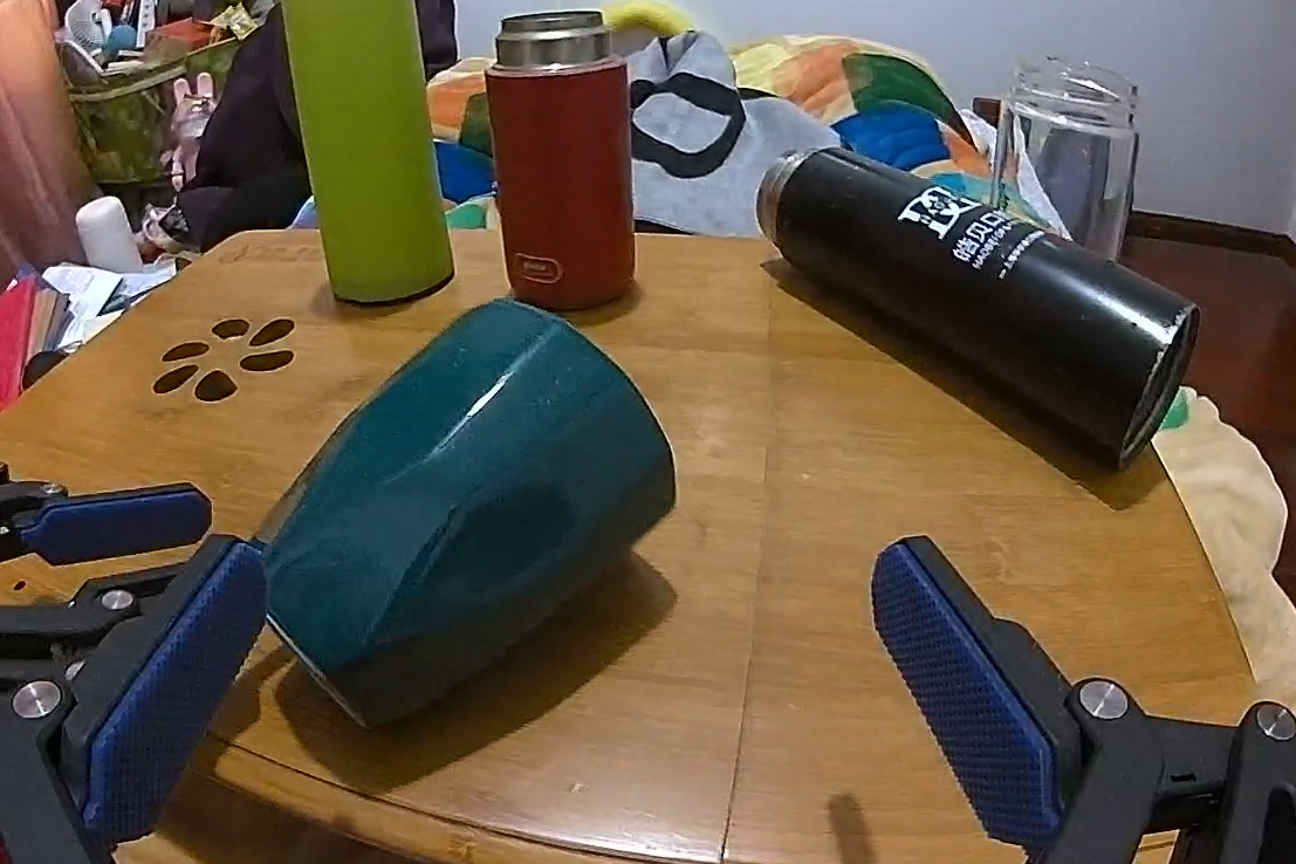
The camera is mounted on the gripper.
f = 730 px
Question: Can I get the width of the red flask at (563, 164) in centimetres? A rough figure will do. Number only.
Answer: 6

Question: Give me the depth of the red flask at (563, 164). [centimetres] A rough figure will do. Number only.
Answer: 29

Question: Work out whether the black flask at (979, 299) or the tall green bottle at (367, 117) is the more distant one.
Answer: tall green bottle

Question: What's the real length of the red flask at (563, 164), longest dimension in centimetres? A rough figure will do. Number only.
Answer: 13

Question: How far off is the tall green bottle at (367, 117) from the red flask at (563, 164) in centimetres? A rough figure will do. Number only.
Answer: 9

